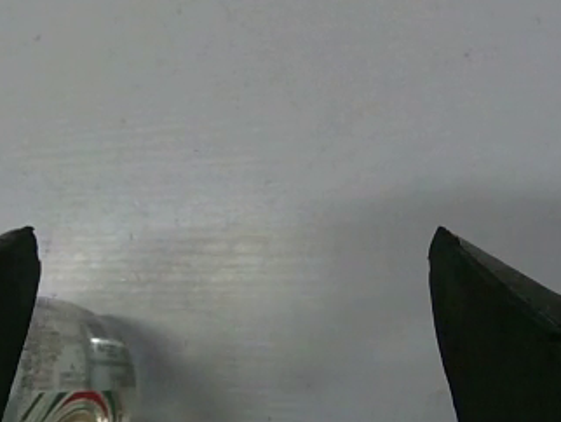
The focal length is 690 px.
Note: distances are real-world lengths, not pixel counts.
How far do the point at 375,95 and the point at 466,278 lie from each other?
16.2cm

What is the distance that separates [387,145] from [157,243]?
0.101m

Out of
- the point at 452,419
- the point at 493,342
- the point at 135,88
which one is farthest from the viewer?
the point at 135,88

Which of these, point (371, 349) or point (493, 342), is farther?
point (371, 349)

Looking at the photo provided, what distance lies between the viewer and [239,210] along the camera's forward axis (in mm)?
278

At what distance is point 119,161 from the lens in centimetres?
29.6

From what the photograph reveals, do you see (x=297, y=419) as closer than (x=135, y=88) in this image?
Yes

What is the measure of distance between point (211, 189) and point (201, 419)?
90 millimetres

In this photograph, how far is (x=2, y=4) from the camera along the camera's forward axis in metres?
0.332

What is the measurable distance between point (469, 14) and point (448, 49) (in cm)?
1.7

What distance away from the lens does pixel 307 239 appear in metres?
0.269

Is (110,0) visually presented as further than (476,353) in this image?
Yes

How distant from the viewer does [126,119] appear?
0.984 ft

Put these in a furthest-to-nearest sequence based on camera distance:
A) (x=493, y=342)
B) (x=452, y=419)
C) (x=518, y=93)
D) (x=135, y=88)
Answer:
1. (x=135, y=88)
2. (x=518, y=93)
3. (x=452, y=419)
4. (x=493, y=342)

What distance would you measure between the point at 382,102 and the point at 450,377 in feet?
0.514

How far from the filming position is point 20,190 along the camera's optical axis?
30.4cm

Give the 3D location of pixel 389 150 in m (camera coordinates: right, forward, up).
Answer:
(0.042, 0.269, 0.024)

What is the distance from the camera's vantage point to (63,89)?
0.311m

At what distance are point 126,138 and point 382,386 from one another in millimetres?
148

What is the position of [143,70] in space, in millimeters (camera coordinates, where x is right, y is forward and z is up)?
(-62, 303, 63)

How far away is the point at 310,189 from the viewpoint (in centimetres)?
27.3

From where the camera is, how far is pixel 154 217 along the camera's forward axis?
11.26 inches

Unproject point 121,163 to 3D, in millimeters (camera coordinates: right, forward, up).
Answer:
(-69, 295, 21)
